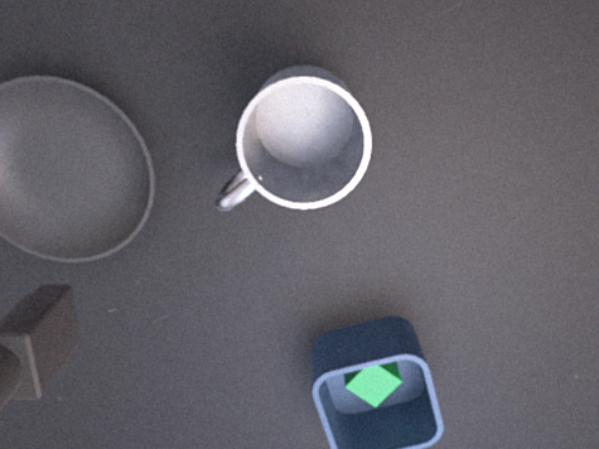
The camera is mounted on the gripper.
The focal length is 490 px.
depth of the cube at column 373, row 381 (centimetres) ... 39.0
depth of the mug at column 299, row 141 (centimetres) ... 35.0
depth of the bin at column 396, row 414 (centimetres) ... 42.7
